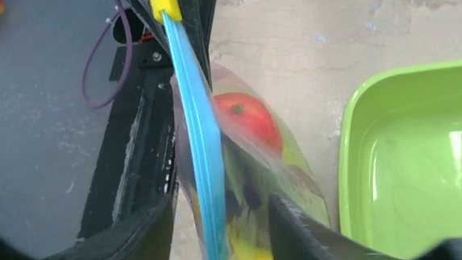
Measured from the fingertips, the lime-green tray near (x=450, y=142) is 330 mm away.
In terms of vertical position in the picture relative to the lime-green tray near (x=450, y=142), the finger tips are further down.
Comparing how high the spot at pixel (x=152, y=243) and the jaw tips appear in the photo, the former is lower.
